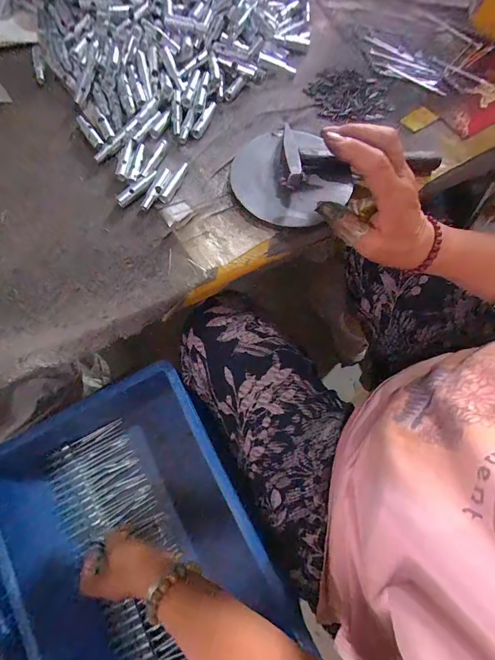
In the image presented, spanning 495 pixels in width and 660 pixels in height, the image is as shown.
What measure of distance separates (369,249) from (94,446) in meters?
0.51

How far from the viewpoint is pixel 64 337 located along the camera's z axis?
0.924 feet

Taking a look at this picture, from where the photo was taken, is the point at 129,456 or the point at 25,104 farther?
the point at 129,456

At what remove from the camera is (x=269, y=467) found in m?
0.39

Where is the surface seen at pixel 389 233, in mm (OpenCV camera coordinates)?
(134, -91, 306)

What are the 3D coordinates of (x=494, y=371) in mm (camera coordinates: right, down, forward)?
(215, 36, 282)

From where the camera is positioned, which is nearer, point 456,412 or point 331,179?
point 456,412

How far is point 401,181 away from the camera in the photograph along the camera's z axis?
0.28 m

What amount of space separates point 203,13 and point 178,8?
0.03 meters

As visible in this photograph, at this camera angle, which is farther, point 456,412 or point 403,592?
point 456,412

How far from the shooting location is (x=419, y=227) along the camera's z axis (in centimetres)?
32.5

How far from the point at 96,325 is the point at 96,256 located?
7.3 cm

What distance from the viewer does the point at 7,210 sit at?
1.087 ft

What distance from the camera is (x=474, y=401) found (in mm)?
266

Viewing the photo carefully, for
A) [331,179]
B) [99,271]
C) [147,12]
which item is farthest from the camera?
[147,12]

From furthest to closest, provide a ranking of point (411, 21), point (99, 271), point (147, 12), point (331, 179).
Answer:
point (411, 21)
point (147, 12)
point (331, 179)
point (99, 271)

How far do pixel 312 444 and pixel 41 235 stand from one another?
14.64 inches

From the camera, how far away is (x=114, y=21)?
382 mm

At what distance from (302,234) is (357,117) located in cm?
20.1

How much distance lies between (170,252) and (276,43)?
0.31 m

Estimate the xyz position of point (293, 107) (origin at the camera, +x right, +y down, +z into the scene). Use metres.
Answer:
(0.056, -0.268, 0.391)

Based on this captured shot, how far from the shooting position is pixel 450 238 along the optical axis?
0.34 m

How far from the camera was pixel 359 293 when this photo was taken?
1.700 ft
